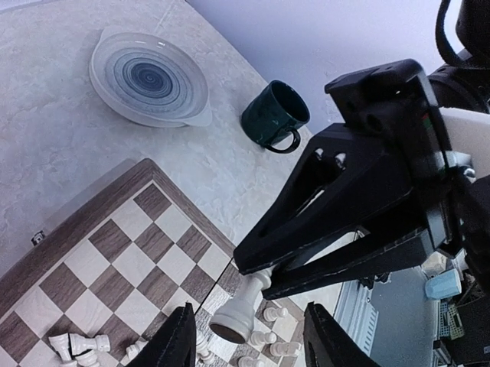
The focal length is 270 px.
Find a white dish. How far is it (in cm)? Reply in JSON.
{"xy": [147, 79], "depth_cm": 35.0}
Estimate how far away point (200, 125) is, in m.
0.354
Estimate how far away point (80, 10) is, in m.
0.336
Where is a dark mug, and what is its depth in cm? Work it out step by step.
Pixel: (274, 116)
Opposite edges: (255, 97), (300, 142)
Span in pixels = sqrt((300 - 255)^2 + (142 - 97)^2) = 64 px
Actual span: about 10.3 cm
Depth = focal length * actual span / span in pixels = 270 * 10.3 / 64 = 43.5 cm
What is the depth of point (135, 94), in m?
0.326
